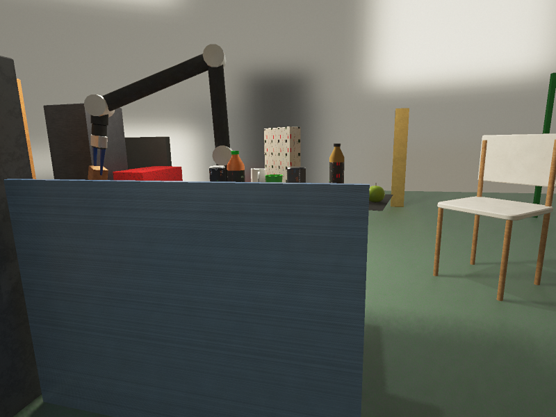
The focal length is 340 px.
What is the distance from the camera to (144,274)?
91.3cm

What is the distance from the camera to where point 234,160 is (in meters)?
1.25

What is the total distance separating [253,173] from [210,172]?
48.1 cm

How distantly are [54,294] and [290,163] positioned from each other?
91.8cm

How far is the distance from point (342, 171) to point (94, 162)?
1.04 metres

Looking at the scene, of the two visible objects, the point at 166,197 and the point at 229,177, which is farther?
the point at 229,177

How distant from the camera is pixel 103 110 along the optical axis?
1.30 meters

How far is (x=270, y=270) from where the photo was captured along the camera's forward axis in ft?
2.69

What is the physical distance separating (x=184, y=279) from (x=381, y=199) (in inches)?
26.63

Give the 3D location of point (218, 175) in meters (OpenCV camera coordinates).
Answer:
(-0.193, -0.107, 1.092)

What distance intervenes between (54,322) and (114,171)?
65.01 inches

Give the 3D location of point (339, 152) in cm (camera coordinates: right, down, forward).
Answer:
(26.5, -24.1, 144.8)

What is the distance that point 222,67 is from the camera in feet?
4.32

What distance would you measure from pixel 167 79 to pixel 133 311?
2.841ft

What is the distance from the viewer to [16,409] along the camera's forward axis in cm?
106.1

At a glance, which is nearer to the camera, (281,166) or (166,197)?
(166,197)

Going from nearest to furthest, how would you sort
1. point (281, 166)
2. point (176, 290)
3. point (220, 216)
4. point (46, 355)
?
1. point (220, 216)
2. point (176, 290)
3. point (46, 355)
4. point (281, 166)

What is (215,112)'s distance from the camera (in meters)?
1.34

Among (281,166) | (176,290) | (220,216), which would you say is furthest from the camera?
(281,166)

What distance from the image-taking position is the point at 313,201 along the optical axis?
29.93 inches

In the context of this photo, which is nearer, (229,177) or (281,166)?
(229,177)

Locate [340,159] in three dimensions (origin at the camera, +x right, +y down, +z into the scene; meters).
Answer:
(0.271, -0.211, 1.445)

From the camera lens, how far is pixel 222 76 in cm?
132.2
